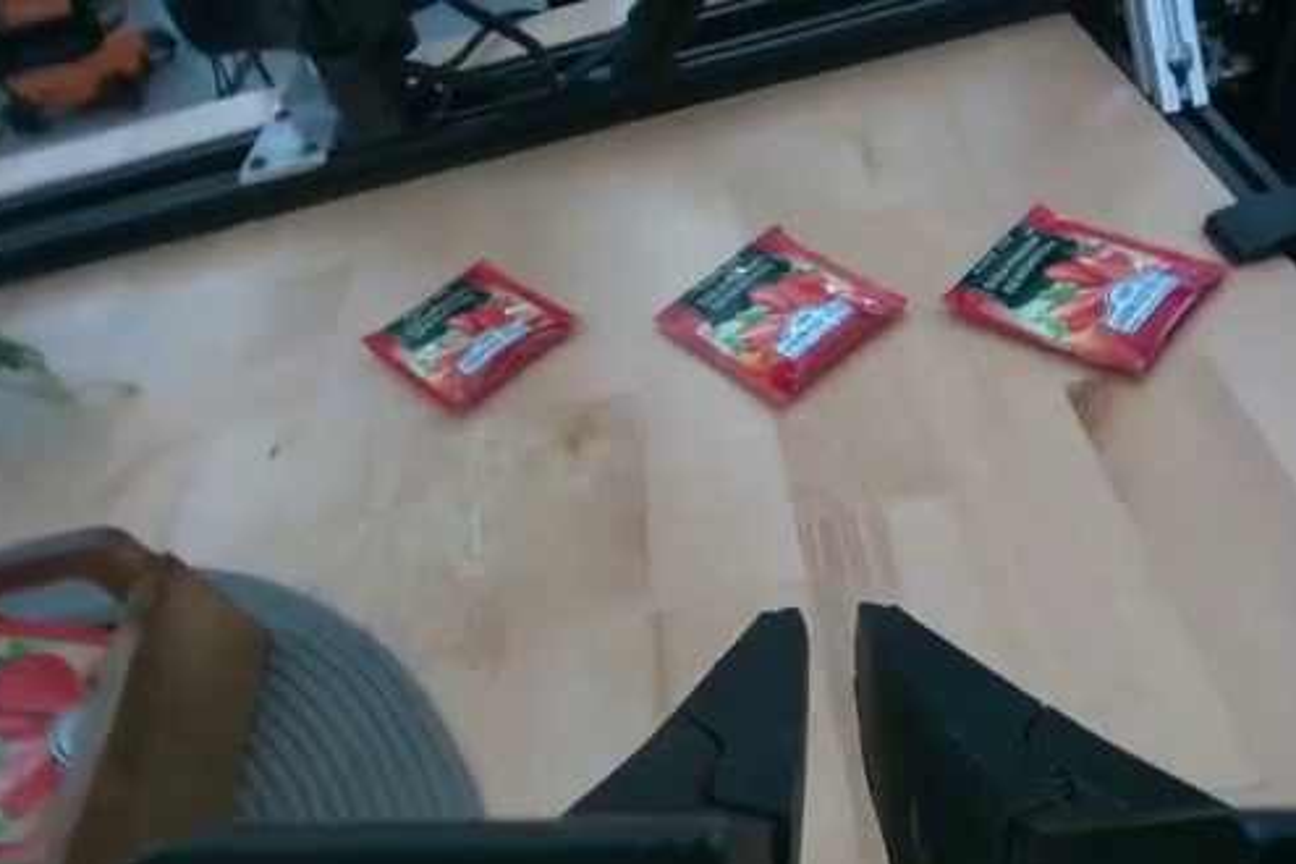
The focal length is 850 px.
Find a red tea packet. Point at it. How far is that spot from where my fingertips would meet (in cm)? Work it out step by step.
Where the fingertips would meet: at (821, 627), depth ≈ 11.0 cm
Red tea packet: at (1082, 289), depth ≈ 29.1 cm
Forward = object depth - fingertip depth = 29.1 - 11.0 = 18.1 cm
Right of the fingertips ≈ 10.7 cm
Down from the fingertips ≈ -8.5 cm
Straight-line distance = √(forward² + right² + down²) = √(18.1² + 10.7² + (-8.5)²) = 22.7 cm
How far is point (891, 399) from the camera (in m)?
0.286
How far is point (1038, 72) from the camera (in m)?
0.393
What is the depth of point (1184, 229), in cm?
30.7
